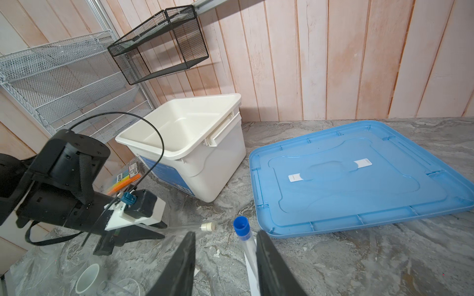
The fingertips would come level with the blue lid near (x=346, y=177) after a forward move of 209 millimeters.
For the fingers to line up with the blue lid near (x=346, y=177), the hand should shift 251 millimeters to the right.
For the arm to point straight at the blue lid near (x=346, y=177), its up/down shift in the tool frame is 119 millimeters down.
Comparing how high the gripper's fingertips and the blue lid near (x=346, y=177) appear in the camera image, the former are lower.
